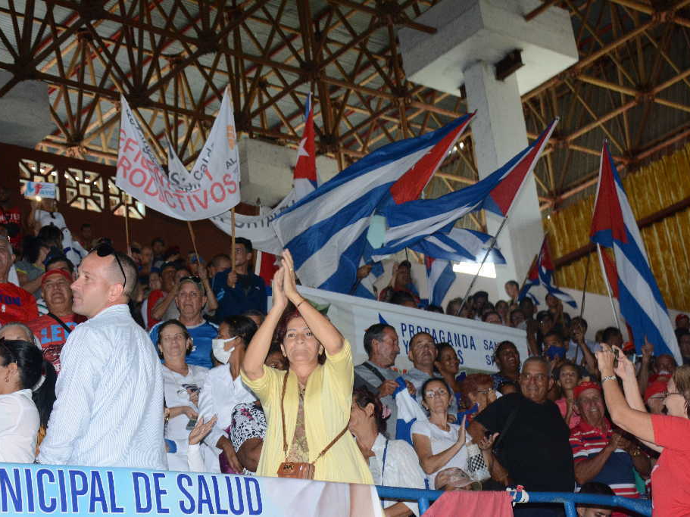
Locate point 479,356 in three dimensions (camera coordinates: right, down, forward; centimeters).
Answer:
(112, 82, 866)

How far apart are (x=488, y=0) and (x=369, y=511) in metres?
12.4

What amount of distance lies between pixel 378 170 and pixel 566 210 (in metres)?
12.4

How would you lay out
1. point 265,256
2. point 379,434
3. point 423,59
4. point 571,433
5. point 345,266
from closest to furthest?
point 379,434, point 571,433, point 345,266, point 265,256, point 423,59

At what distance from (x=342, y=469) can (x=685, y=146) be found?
15.6 meters

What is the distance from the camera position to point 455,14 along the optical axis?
15219 millimetres

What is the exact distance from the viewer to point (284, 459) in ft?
12.5

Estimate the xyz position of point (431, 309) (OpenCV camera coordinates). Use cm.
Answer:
(85, 50, 1022)

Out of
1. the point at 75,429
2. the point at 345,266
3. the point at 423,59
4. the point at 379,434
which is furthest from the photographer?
the point at 423,59

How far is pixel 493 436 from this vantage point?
5.65 meters

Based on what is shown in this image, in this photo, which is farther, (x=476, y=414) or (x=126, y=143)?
(x=126, y=143)

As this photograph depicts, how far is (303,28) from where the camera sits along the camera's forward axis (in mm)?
16687

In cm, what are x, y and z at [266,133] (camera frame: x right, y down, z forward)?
(-143, -226, 1875)

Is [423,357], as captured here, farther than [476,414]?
Yes

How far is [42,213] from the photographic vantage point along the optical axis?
1071 centimetres

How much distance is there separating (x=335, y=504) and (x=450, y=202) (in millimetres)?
5709

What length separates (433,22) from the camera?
15.6 meters

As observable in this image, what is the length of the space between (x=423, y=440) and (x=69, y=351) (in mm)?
2655

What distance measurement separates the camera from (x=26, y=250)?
866 centimetres

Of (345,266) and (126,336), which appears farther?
(345,266)

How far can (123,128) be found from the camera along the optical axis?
7570 mm

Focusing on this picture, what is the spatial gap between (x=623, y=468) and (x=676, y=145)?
54.2 ft

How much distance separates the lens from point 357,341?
25.6 feet
